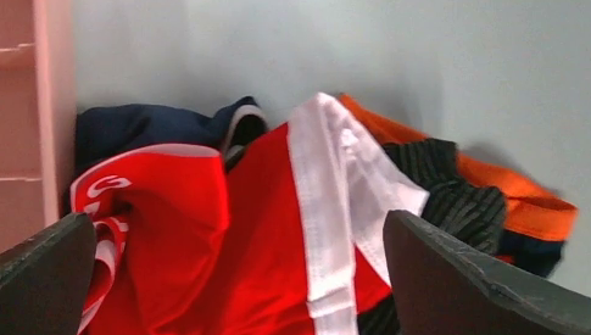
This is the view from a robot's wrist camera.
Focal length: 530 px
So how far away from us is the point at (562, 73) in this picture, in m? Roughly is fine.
0.35 m.
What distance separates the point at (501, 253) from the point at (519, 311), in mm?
274 mm.
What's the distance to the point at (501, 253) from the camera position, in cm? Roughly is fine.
34 cm.
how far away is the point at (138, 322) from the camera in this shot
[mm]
225 mm.
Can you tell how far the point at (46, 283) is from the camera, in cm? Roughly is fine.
11 cm.
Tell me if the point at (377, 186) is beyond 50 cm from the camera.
No.
